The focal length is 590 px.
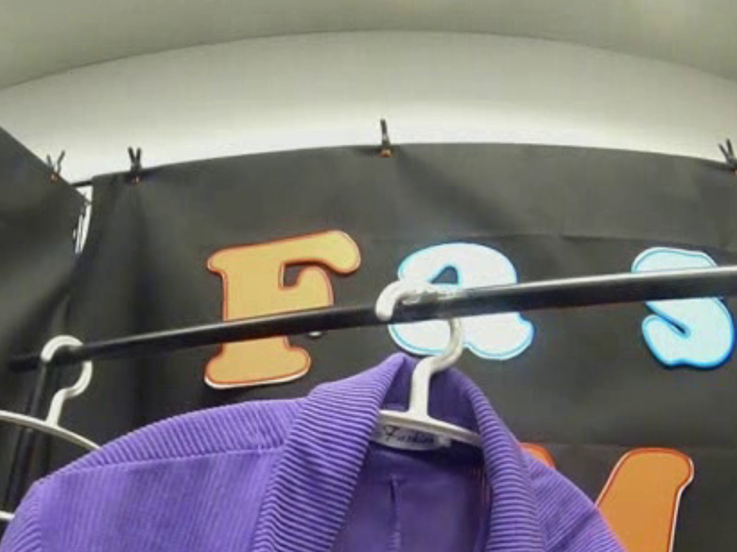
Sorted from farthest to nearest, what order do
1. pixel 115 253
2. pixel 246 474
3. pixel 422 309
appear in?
1. pixel 115 253
2. pixel 422 309
3. pixel 246 474

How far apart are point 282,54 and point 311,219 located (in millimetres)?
1674

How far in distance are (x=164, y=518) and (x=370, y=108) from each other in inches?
81.47

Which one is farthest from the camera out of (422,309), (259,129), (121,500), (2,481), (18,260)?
(259,129)

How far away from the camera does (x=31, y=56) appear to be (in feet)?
7.323

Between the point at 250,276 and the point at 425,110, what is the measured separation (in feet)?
4.475

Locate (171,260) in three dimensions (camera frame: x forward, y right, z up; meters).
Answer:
(1.034, -0.364, 0.038)

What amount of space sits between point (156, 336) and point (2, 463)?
599mm

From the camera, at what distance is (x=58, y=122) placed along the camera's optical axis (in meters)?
2.324

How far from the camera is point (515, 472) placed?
0.891ft

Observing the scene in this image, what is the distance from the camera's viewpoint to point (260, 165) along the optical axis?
3.804ft

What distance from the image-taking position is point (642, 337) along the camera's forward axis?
0.809 metres

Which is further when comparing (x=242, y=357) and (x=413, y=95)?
(x=413, y=95)

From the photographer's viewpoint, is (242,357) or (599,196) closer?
(242,357)

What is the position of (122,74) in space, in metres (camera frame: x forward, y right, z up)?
(2.446, -1.046, 1.159)

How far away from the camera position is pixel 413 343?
0.858 meters

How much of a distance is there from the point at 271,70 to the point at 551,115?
3.741 feet

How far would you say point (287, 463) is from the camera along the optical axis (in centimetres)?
24.2

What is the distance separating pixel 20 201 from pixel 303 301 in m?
0.612

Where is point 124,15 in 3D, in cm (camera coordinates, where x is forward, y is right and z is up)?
(211.9, -88.5, 135.0)

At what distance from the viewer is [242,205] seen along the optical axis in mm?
1093

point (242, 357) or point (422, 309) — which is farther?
point (242, 357)

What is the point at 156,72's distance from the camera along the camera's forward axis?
2412 mm
